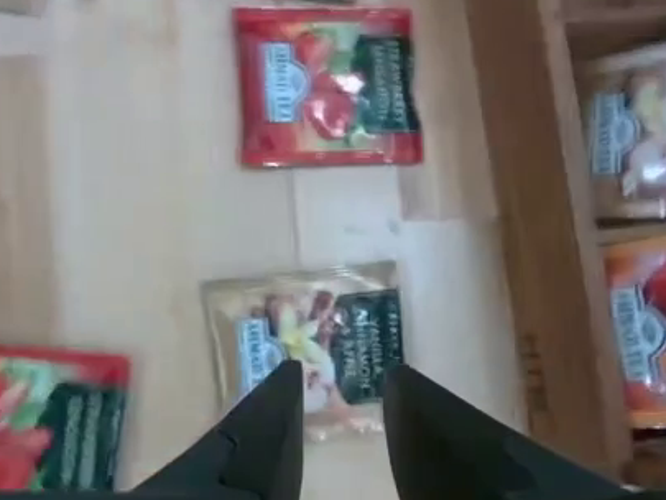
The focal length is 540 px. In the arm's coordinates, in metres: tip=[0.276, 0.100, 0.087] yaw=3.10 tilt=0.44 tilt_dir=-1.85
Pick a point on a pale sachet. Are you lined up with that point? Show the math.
Pale sachet: pixel (305, 334)
Going straight down, the gripper lands at: (293, 352)
Offset right in the image ≈ 0.005 m
Offset up in the image ≈ 0.007 m
Image right, in the arm's axes = (cos(yaw), sin(yaw)) = (cos(3.10), sin(3.10)) = (-0.999, 0.042)
Image up, in the arm's axes = (-sin(yaw), cos(yaw)) = (-0.042, -0.999)
Move = offset right × image right + offset up × image up = 0.005 × (-0.999, 0.042) + 0.007 × (-0.042, -0.999) = (-0.005, -0.007) m
Target = tip + move = (0.276, 0.100) + (-0.005, -0.007) = (0.271, 0.093) m
Distance to move = √((-0.005)² + (-0.007)²) = 0.009 m
Lined up (within 0.02 m)? 0.009 < 0.02, so yes
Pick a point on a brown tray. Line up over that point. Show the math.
Brown tray: pixel (528, 234)
Going straight down, the gripper lands at: (293, 352)
Offset right in the image ≈ 0.089 m
Offset up in the image ≈ 0.046 m
Image right, in the arm's axes = (cos(yaw), sin(yaw)) = (cos(3.10), sin(3.10)) = (-0.999, 0.042)
Image up, in the arm's axes = (-sin(yaw), cos(yaw)) = (-0.042, -0.999)
Move = offset right × image right + offset up × image up = 0.089 × (-0.999, 0.042) + 0.046 × (-0.042, -0.999) = (-0.091, -0.042) m
Target = tip + move = (0.276, 0.100) + (-0.091, -0.042) = (0.185, 0.058) m
Distance to move = √((-0.091)² + (-0.042)²) = 0.100 m
Already lined up (within 0.02 m)? 0.100 ≥ 0.02, so no
